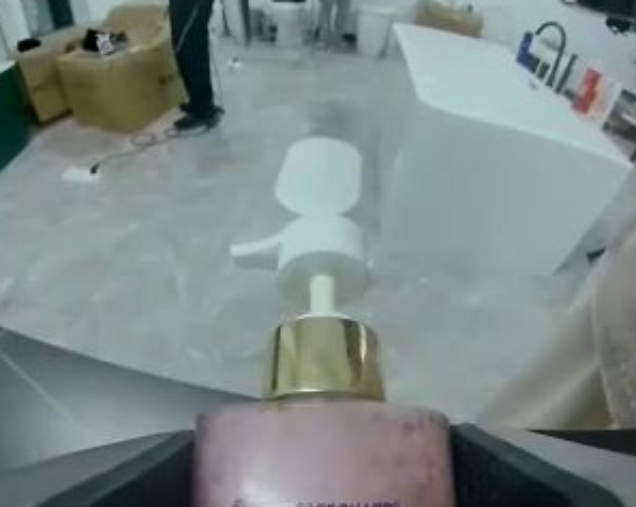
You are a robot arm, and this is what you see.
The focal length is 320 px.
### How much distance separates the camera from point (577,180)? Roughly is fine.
Approx. 0.89 metres.

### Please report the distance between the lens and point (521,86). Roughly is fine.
Approx. 1.15 metres.

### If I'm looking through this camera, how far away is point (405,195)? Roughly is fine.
Approx. 1.05 metres.

